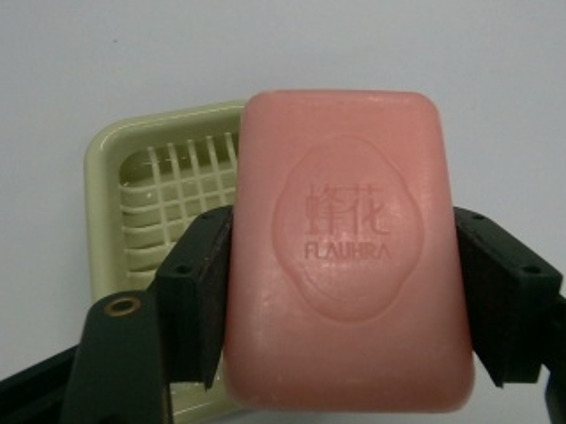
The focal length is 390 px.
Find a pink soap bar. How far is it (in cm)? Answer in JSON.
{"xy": [347, 336], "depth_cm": 7.6}
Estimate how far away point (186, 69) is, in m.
0.217
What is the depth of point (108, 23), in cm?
22.6
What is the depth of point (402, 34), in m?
0.242
